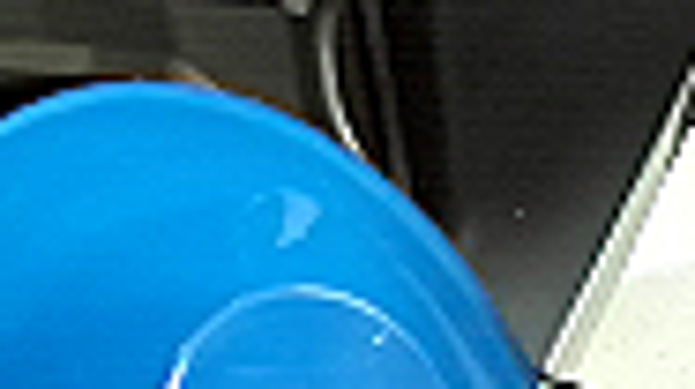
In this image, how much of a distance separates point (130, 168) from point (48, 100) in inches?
0.92

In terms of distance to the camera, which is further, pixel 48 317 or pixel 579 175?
pixel 579 175

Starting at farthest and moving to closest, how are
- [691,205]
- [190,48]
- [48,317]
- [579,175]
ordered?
[691,205] → [579,175] → [190,48] → [48,317]

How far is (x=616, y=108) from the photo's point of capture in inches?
14.69

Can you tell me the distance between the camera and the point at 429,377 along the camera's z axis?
16.0cm

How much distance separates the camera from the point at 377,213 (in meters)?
0.124

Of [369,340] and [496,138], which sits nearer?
[369,340]

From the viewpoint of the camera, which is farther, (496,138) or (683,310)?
(683,310)

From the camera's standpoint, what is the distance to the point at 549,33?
0.390 metres

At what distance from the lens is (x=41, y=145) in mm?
153

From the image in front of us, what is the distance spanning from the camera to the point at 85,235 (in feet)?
0.580

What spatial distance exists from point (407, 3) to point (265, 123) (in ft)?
1.028

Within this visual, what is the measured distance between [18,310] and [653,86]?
1.077ft

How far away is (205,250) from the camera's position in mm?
180

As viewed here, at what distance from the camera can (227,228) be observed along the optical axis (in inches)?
6.82

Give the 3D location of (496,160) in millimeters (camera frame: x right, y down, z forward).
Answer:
(89, -20, 396)

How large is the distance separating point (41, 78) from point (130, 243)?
0.136 meters

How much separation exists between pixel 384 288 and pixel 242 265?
0.139 ft

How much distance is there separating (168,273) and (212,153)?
0.161ft

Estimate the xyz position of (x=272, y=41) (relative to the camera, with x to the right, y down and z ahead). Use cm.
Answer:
(-3.7, -7.8, 35.9)

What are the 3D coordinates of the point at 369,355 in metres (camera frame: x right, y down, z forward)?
(0.006, 0.041, 0.169)

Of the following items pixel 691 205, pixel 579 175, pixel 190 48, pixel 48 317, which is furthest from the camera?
pixel 691 205

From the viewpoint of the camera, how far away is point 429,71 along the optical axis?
41.5cm
